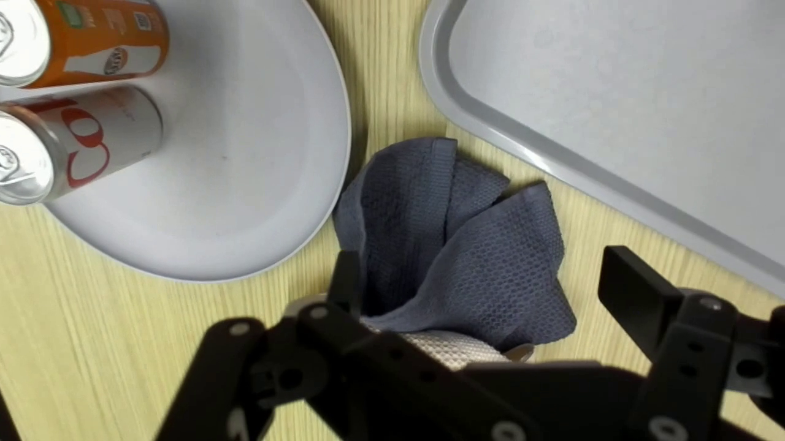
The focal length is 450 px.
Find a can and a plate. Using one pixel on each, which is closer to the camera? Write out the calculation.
Can: at (75, 136), depth ≈ 25.0 cm
Plate: at (211, 210), depth ≈ 35.8 cm
Comparison: 25.0 < 35.8
Closer to the camera: can
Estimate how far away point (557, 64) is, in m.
0.300
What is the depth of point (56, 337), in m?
0.425
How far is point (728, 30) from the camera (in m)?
0.286
